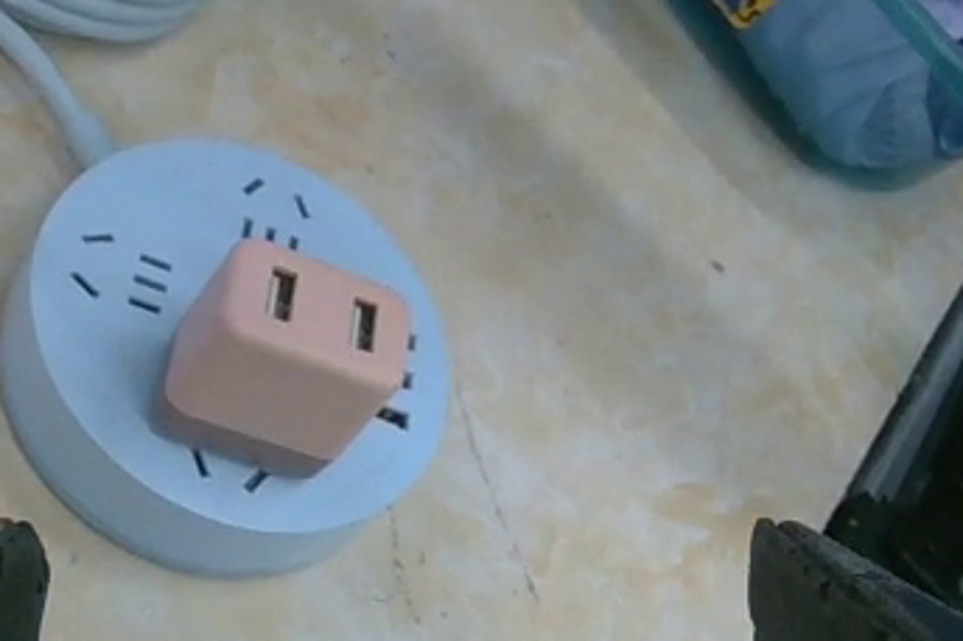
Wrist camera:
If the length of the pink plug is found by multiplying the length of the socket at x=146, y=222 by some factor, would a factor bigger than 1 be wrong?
yes
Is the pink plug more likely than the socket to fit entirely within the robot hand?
yes
